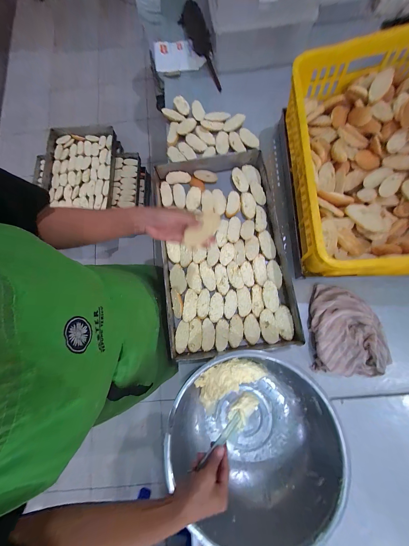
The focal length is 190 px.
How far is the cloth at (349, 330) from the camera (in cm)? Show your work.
Opposite edges: (344, 289), (344, 376)
Real size: about 24.9 cm
Size in pixels = 376 - 289 = 87 px
Distance from the camera = focal length * real size / size in pixels = 190 * 24.9 / 87 = 54.4 cm
